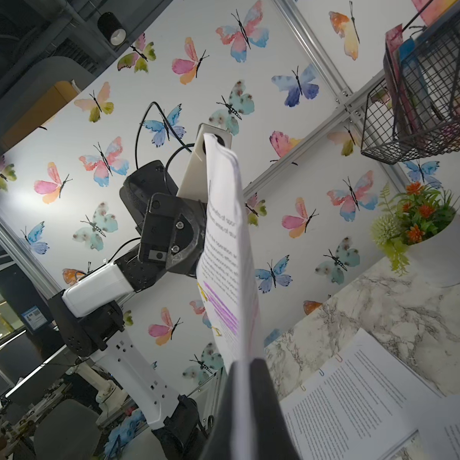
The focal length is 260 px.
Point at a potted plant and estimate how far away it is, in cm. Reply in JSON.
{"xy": [419, 234], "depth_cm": 48.5}
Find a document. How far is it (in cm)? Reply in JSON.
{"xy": [350, 411], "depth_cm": 44.1}
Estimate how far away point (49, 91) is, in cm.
201.4
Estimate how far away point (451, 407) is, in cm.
34.7
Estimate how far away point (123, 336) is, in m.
0.532
